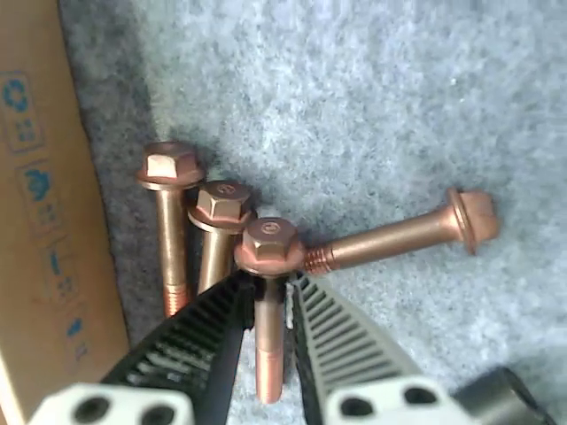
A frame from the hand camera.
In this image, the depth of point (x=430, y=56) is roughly 10.6 cm.
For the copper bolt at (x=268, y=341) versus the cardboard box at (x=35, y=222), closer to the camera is the cardboard box.
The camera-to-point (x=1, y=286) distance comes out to 9.4 cm.
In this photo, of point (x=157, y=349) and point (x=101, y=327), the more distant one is point (x=101, y=327).
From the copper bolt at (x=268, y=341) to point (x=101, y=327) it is 5.7 cm.
